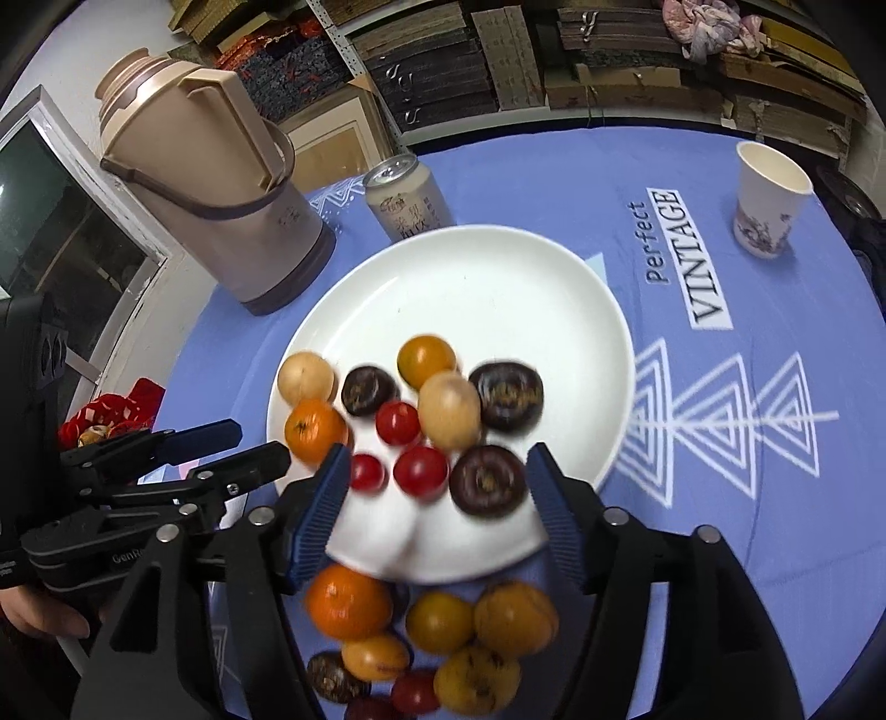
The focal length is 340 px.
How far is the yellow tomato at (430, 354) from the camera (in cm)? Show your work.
True span ~ 3.6 cm
Edges: (399, 373), (449, 344)
Span in the image = sqrt((449 - 399)**2 + (373 - 344)**2) = 58 px
Depth = focal length * true span / span in the image = 340 * 3.6 / 58 = 21.1 cm
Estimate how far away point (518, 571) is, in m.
0.162
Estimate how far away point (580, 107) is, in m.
0.803
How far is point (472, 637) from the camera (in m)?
0.133
